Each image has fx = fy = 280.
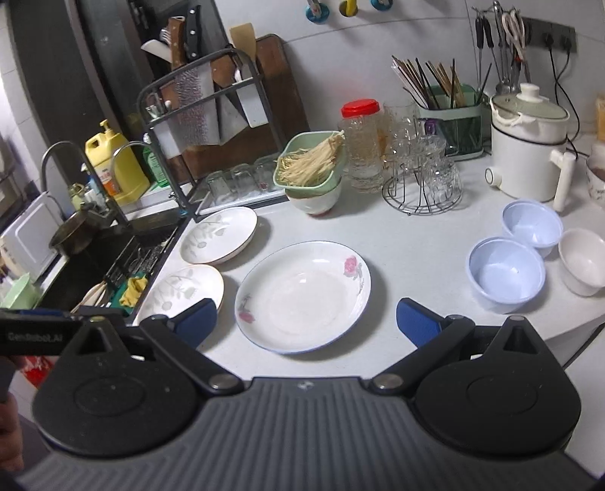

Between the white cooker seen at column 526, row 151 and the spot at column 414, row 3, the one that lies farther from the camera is the spot at column 414, row 3.
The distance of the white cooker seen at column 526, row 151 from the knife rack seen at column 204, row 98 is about 0.63 meters.
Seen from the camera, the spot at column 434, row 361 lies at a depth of 0.06 meters.
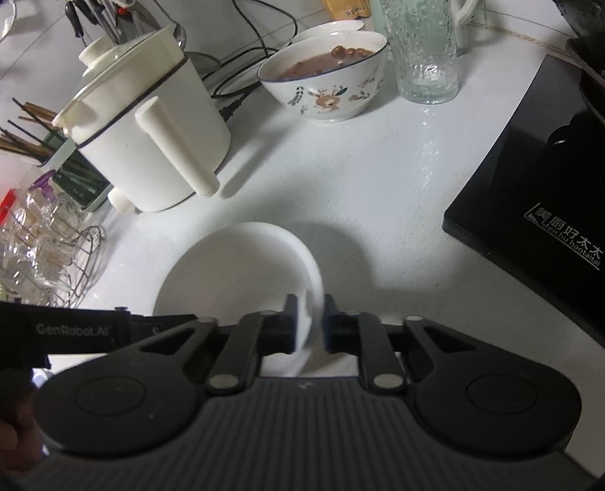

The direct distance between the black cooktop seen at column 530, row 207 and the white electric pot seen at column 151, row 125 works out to 0.30 meters.
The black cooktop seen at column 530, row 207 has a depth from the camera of 0.16 meters.
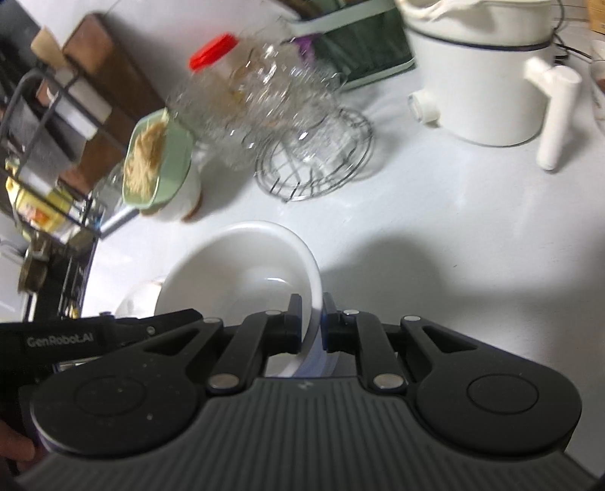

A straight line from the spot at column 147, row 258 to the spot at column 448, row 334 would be 0.47 meters long.
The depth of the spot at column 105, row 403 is 0.04 meters.
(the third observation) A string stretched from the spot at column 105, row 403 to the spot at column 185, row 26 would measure 0.54 meters.
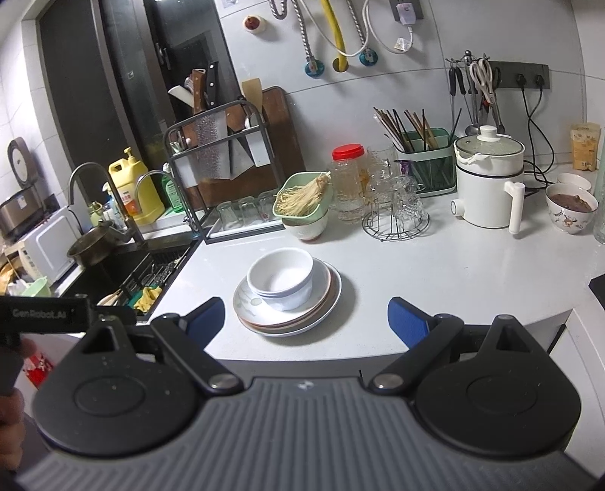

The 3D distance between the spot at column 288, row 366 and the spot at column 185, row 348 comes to 0.39 meters.
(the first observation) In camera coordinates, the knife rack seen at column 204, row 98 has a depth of 0.51 meters.
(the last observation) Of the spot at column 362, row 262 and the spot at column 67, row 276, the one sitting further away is the spot at column 67, row 276.
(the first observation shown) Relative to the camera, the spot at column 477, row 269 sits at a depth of 0.34 meters.
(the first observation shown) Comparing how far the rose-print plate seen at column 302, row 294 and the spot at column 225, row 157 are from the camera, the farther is the spot at column 225, row 157.
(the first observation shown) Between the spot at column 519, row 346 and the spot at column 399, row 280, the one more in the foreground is the spot at column 519, row 346.
